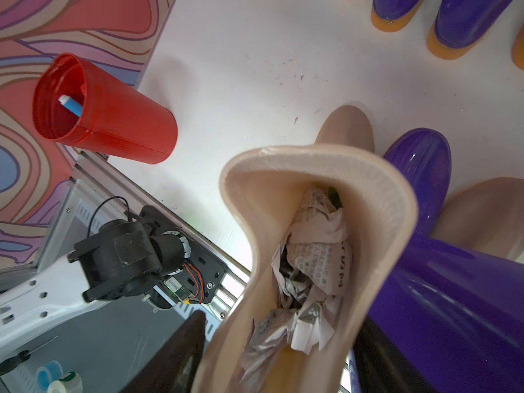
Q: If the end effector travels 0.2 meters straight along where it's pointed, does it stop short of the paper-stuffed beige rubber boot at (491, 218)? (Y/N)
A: N
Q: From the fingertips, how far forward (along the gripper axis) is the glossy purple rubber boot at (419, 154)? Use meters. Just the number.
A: 0.188
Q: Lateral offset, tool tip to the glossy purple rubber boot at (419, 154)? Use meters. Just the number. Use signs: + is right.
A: 0.162
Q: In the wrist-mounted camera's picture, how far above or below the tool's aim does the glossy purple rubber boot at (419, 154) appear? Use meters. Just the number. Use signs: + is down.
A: -0.014
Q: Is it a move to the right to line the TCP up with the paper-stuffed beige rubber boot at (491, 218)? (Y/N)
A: Y
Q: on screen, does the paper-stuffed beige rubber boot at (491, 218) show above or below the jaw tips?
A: above
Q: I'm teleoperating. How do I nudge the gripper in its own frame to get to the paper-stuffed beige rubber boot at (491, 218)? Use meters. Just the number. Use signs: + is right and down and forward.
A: (0.227, 0.038, 0.141)
